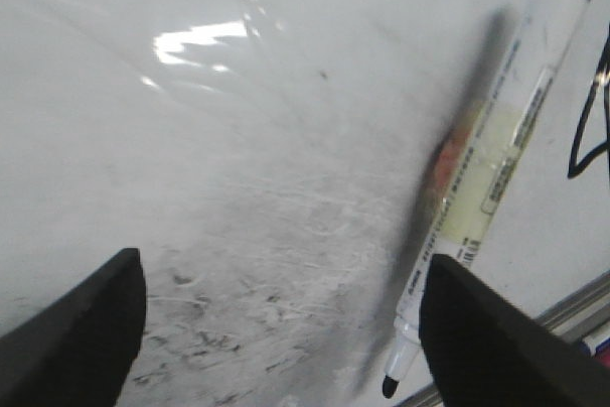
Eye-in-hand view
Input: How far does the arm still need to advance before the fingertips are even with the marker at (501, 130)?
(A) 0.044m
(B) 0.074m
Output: A
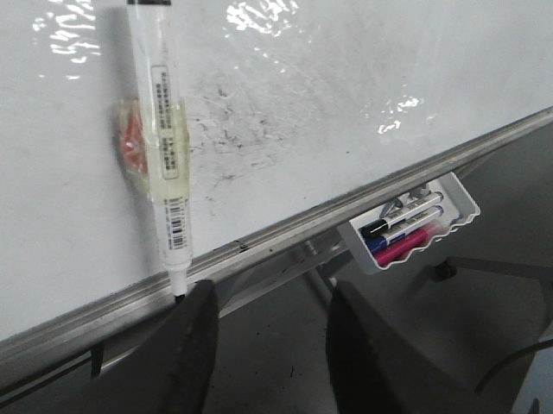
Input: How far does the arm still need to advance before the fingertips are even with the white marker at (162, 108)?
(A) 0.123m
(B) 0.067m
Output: B
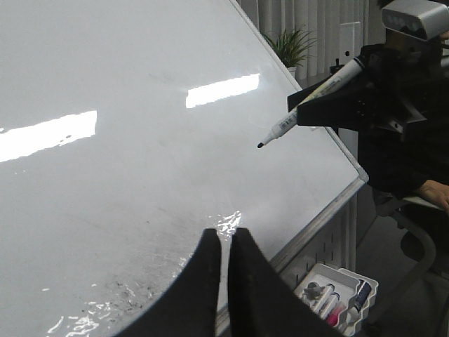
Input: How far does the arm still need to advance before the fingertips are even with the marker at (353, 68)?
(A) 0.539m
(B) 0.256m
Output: B
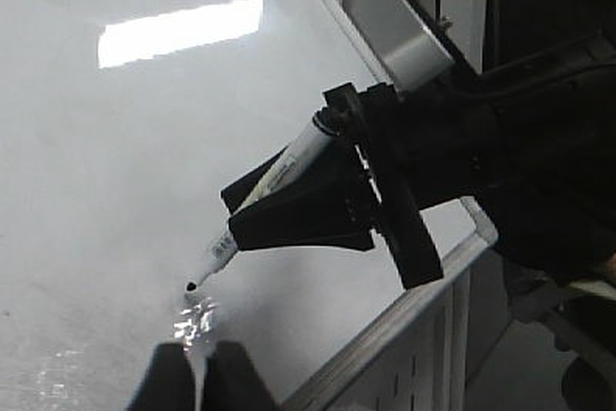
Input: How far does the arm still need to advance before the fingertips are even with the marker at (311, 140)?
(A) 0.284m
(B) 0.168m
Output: A
